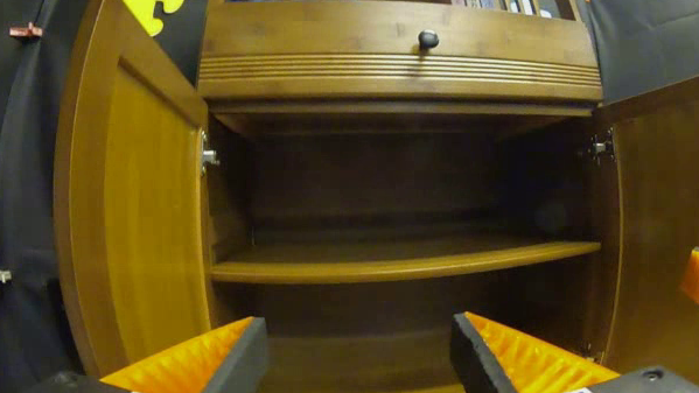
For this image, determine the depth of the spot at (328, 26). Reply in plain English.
The depth is 42.8 cm.

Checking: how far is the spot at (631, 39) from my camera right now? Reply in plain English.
Somewhere near 98.7 cm.

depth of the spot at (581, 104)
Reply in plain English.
Close to 46.1 cm.

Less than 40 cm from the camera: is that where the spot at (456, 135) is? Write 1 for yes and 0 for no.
0

